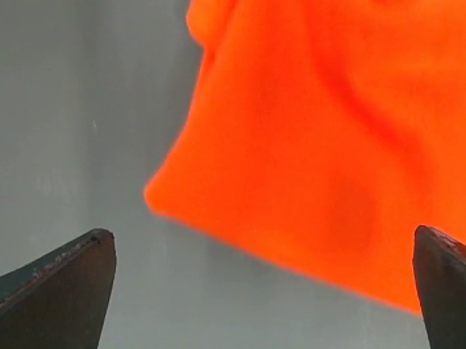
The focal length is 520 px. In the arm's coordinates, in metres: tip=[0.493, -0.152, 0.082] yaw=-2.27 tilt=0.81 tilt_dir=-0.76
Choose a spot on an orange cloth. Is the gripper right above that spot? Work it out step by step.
Orange cloth: pixel (433, 36)
Going straight down, the gripper lands at: (258, 226)
Error right in the image ≈ 0.058 m
Error up in the image ≈ 0.063 m
Image right, in the arm's axes = (cos(yaw), sin(yaw)) = (cos(-2.27), sin(-2.27)) = (-0.644, -0.765)
Image up, in the arm's axes = (-sin(yaw), cos(yaw)) = (0.765, -0.644)
Move = error right · image right + error up · image up = 0.058 · (-0.644, -0.765) + 0.063 · (0.765, -0.644) = (0.011, -0.085) m
New position = tip + move = (0.493, -0.152) + (0.011, -0.085) = (0.504, -0.237) m
Length of the move = √(0.011² + (-0.085)²) = 0.086 m
Lined up (within 0.02 m)? 0.086 ≥ 0.02, so no
